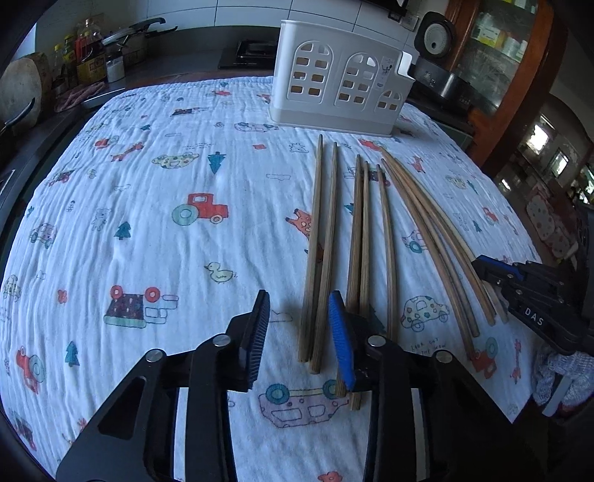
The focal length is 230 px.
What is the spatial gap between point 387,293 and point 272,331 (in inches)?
3.41

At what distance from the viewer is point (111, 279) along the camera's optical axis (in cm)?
12.0

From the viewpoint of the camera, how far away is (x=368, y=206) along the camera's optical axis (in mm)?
198

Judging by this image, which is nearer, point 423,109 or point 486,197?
point 486,197

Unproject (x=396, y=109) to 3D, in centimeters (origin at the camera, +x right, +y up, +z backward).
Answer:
(14.4, 19.4, -27.8)

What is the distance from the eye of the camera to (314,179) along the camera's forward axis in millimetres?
213

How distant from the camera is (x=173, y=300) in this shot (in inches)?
4.91

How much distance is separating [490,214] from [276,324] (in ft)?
1.148

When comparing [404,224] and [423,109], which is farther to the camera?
[423,109]

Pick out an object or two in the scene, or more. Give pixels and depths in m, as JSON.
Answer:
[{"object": "white utensil holder", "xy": [334, 93], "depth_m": 0.243}, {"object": "patterned cloth", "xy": [149, 223], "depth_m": 0.152}, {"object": "thin curved sticks", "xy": [438, 252], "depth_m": 0.190}]

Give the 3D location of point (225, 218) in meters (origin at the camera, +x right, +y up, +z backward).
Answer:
(-0.057, 0.017, -0.169)

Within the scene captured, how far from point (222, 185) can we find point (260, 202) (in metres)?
0.039

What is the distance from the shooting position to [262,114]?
0.935ft

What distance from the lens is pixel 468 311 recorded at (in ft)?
0.504

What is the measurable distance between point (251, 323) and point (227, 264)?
0.072 meters

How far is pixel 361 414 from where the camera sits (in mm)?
104

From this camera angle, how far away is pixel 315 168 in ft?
0.733

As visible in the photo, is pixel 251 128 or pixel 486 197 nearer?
pixel 251 128
